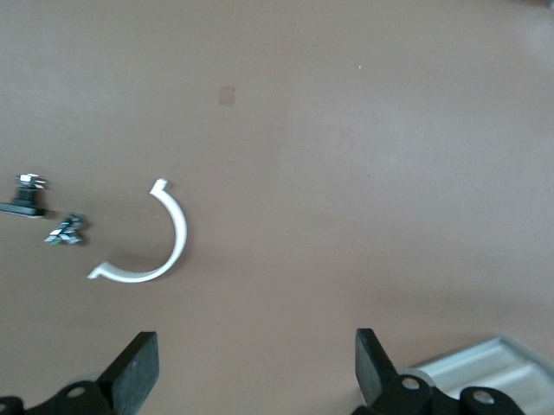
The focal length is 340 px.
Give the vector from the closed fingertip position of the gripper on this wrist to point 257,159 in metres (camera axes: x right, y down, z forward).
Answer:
(-0.025, -0.146, 0.378)

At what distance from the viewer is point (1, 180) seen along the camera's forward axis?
1.704ft

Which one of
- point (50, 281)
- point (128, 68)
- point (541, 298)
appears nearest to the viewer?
point (128, 68)

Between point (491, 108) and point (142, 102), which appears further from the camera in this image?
point (491, 108)

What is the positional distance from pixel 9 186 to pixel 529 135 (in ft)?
2.807

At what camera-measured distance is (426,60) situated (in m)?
0.538

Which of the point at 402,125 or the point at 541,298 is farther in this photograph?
the point at 541,298

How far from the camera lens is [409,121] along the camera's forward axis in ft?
1.803

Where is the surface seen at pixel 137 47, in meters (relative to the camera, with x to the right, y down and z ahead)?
(-0.217, -0.249, 0.506)

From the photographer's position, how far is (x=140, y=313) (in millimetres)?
565

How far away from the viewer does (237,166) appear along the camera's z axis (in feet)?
1.778

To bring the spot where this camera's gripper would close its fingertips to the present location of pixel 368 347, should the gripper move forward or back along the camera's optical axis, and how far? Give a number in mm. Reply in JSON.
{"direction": "back", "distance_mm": 35}

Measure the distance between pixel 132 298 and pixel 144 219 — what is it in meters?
0.138

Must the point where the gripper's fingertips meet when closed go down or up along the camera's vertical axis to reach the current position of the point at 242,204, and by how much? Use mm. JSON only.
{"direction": "up", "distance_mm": 73}

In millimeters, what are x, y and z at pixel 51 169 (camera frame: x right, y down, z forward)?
(-359, -66, 523)

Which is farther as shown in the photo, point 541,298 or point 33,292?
point 541,298

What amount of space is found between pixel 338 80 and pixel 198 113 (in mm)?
227

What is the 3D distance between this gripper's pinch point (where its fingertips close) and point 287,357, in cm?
47.5

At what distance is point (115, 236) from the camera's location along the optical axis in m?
0.544

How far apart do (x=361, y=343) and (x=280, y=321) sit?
467mm

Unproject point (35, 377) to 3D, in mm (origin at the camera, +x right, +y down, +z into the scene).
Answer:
(-417, 284, 568)

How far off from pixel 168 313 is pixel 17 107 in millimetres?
397

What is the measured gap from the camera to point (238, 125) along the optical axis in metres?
0.533

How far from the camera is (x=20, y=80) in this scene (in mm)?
502

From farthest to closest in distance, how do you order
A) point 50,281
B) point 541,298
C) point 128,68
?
point 541,298 > point 50,281 > point 128,68

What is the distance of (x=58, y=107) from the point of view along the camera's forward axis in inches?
20.10

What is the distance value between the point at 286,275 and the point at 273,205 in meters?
0.122
